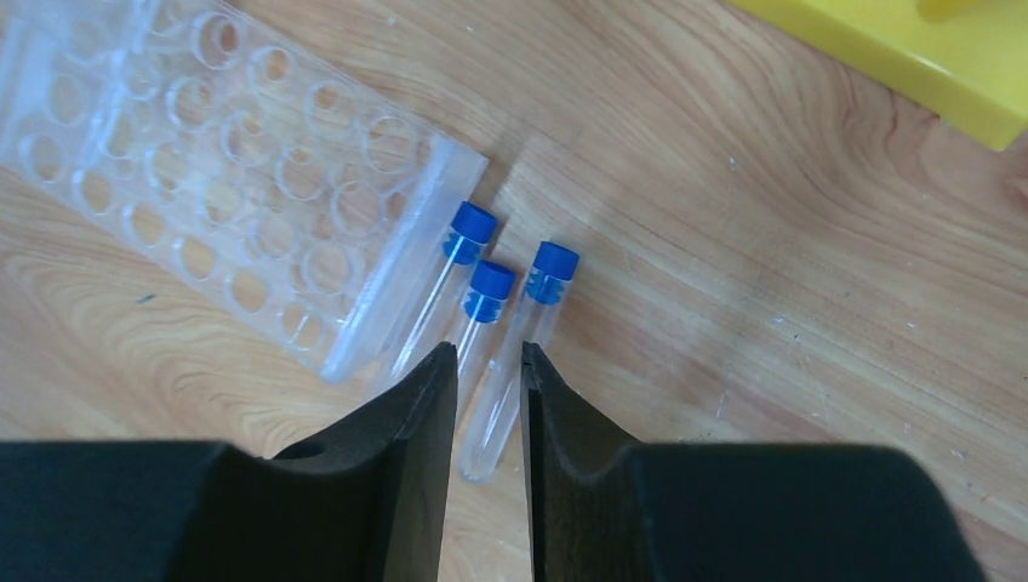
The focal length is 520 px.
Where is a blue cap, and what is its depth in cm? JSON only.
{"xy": [554, 261], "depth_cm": 15.7}
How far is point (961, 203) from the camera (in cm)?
14.1
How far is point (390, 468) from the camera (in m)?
0.069
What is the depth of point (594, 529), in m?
0.046
